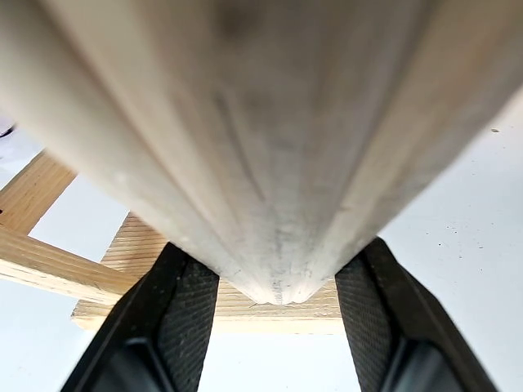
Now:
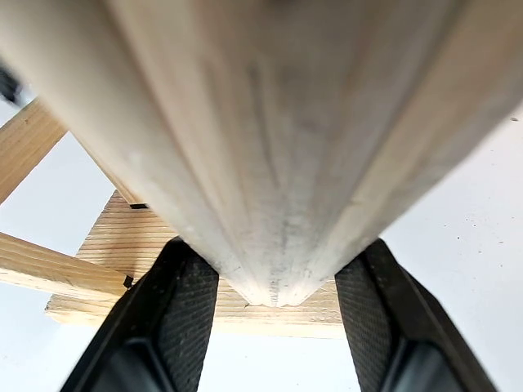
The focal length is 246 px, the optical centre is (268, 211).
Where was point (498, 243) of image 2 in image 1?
[479, 249]
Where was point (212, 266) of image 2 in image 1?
on the gripper
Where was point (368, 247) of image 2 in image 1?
on the gripper
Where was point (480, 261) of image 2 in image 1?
[461, 266]
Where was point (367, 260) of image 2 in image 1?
on the gripper
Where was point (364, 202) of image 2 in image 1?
moved
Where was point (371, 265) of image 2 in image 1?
on the gripper
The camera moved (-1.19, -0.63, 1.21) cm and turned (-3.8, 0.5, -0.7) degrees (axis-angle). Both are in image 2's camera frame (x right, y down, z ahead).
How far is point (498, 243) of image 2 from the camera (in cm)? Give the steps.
Match in image 1: (479, 249)
Lens distortion: small
With the camera's turn undone = (479, 249) rotated by (3.8, -0.5, 0.7) degrees = (473, 235)
Shift in x = 473 - 498 = -25 px
Pixels from centre = 473 - 268 = 205 px
Depth = (focal length × move right - pixels from centre × move ahead) / shift = (246 × (-1.19) - 205 × 1.21) / (-25) = (-292.74 - 248.05) / (-25) = -540.79 / (-25) = 21.6 cm
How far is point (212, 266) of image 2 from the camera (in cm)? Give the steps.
Match in image 1: it moves with the camera, so can't triangulate
Depth by eye ≈ 8.0 cm
